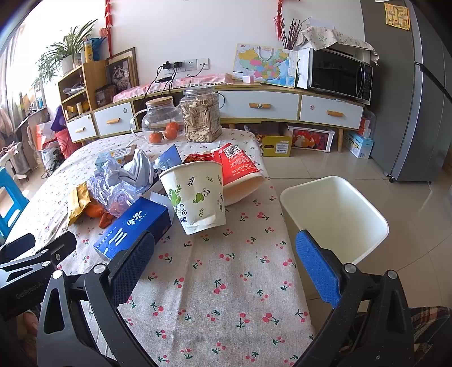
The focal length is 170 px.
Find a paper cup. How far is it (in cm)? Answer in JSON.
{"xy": [193, 186], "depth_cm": 20.1}
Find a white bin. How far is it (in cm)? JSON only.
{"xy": [344, 223], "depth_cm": 40.9}
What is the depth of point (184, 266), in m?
0.192
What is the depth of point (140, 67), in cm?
101.3
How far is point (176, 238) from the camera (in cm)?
22.6
